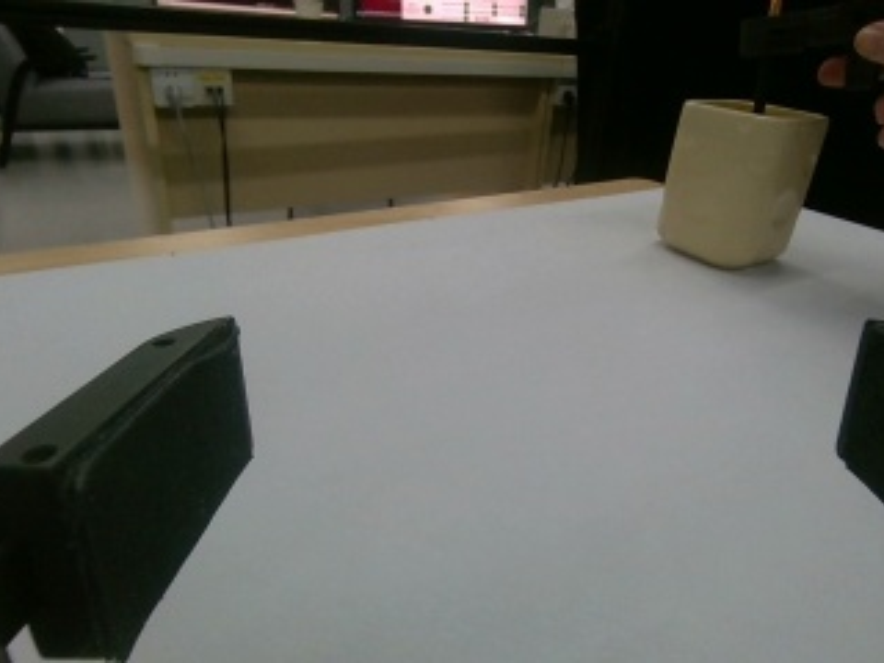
Before I do anything, I need to know how wide the cup at x=741, y=161 is. I need it in centimetres. A rough figure will do. Just the number.

10

What's the range from the camera to the cup at x=741, y=161? I need it in centimetres. A rough figure will do. Just the number.

41

